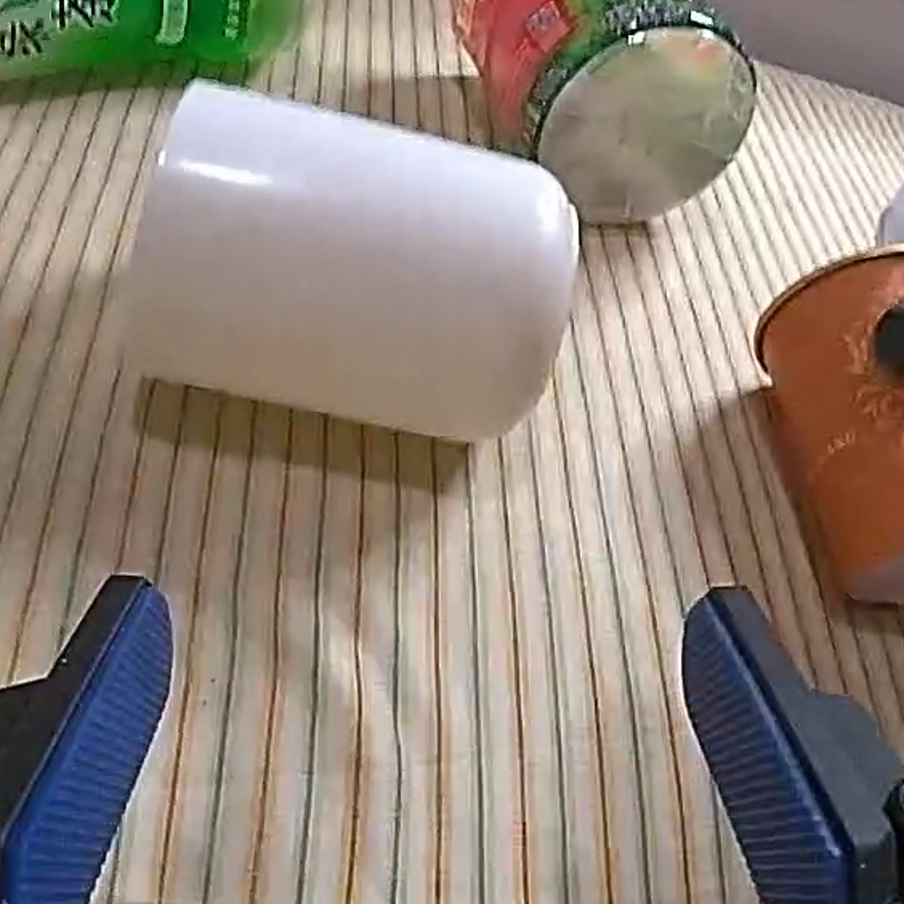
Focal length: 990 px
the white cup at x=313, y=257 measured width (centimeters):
6.7
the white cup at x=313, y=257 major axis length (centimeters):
9.5
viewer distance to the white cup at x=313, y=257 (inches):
8.2
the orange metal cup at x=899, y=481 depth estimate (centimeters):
23.0
